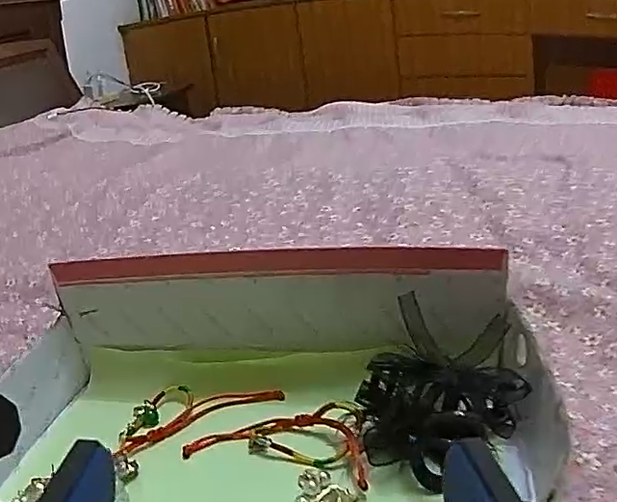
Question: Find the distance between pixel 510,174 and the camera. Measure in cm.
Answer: 56.2 cm

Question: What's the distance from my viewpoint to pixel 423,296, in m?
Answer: 0.312 m

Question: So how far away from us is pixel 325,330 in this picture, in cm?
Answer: 33.5 cm

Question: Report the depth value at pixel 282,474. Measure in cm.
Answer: 27.8 cm

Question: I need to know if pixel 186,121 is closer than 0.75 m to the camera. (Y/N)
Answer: N

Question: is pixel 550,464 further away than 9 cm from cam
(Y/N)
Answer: Y

